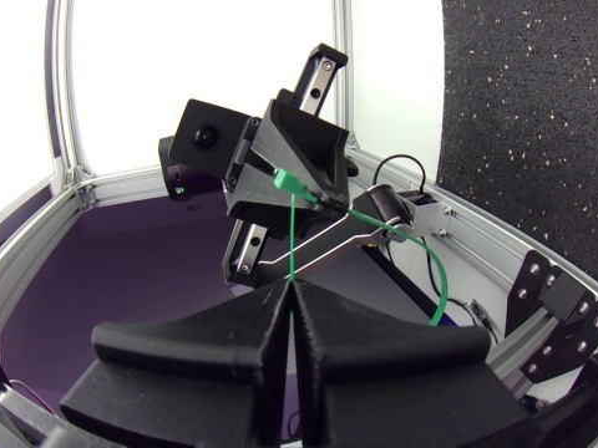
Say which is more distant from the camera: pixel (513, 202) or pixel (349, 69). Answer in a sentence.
It would be pixel (349, 69).
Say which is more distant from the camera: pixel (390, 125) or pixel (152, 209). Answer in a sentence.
It would be pixel (152, 209).
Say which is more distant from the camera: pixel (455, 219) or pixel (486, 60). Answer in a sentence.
It would be pixel (455, 219).
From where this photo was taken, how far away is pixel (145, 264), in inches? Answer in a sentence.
Its depth is about 79.1 inches.
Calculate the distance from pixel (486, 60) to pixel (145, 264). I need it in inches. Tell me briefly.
~92.4 inches
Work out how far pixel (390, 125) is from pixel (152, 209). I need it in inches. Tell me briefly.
Approximately 108.1 inches.
